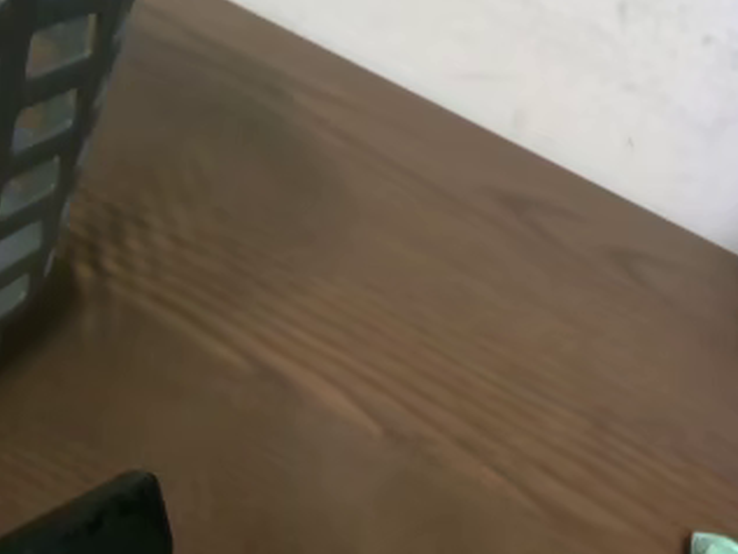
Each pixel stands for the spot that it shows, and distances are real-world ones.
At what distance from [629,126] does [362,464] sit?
1.236ft

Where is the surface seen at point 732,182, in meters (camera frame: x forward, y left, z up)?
(0.552, -0.285, 0.074)

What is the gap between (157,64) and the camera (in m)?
0.507

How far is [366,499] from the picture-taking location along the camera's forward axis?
0.297 metres

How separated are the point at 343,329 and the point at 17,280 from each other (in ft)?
0.485

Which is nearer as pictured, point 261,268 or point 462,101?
point 261,268

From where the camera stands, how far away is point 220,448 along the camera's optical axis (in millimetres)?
298

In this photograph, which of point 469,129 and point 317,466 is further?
point 469,129

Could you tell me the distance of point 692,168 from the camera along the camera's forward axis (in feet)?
1.831

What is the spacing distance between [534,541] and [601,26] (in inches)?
15.28

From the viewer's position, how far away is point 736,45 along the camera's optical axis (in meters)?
0.503

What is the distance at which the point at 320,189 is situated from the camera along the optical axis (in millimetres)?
456

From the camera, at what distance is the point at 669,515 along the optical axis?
0.334 metres

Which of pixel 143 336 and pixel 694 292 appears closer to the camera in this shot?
pixel 143 336

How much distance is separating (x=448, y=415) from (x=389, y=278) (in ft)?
0.308

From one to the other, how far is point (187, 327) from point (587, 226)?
0.992 feet

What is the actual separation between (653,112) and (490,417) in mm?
320

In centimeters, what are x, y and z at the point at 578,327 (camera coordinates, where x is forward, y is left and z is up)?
(42.7, -12.2, -2.9)

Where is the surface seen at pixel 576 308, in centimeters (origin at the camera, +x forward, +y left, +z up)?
(44.2, -12.4, -1.9)

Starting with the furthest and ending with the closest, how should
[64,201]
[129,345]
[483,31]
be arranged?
1. [483,31]
2. [129,345]
3. [64,201]

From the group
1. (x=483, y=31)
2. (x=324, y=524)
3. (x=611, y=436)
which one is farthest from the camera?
(x=483, y=31)

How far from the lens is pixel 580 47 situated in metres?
0.547

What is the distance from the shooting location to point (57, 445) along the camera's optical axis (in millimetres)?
280
